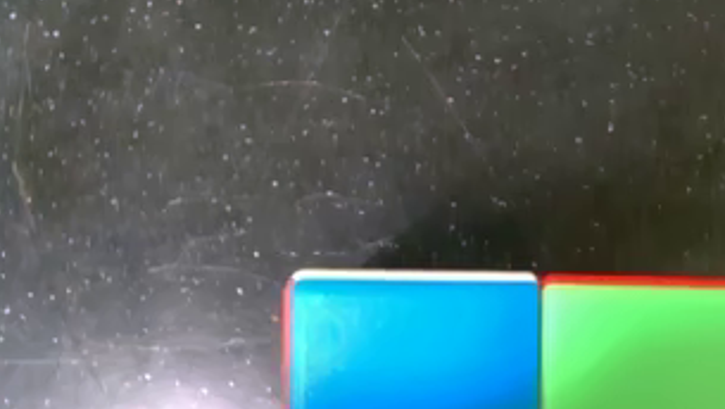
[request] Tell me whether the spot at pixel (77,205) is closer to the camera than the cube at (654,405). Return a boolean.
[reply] False
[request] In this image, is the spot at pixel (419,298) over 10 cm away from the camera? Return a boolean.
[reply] False
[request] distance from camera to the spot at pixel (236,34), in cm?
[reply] 13.4 cm, roughly.
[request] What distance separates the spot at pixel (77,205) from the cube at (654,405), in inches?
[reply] Best guess: 3.8 in.
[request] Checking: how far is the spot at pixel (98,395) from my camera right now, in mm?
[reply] Estimated at 130 mm.
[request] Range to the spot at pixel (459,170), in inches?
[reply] Its depth is about 5.0 in.
